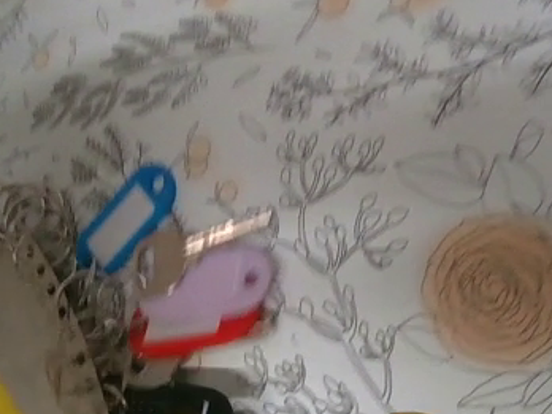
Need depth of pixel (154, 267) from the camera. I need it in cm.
21.2 centimetres
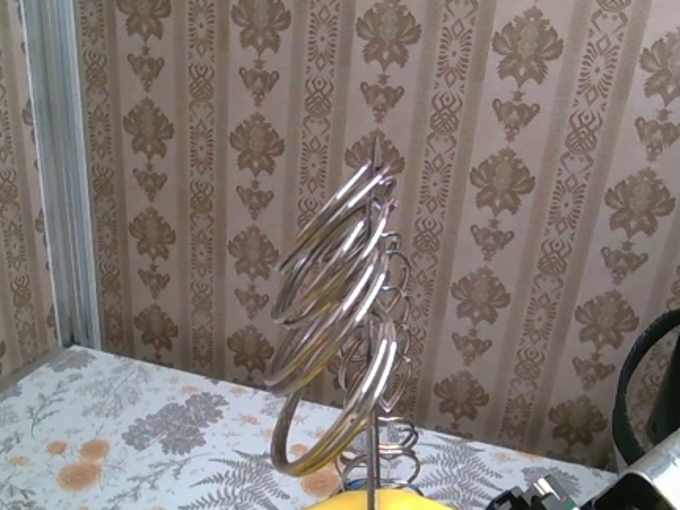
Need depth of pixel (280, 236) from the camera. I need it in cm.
75.4 centimetres
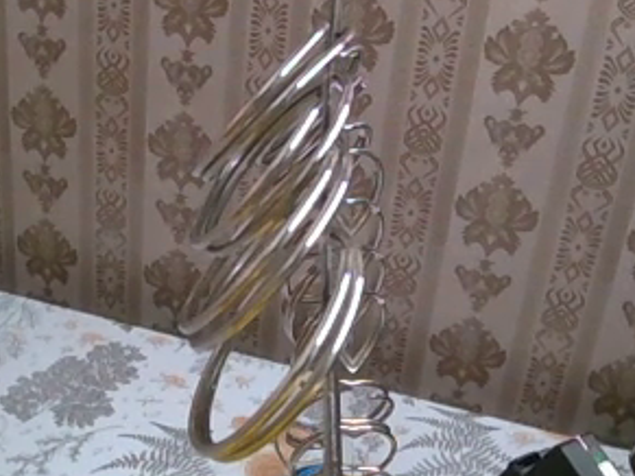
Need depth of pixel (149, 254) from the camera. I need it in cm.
82.1 centimetres
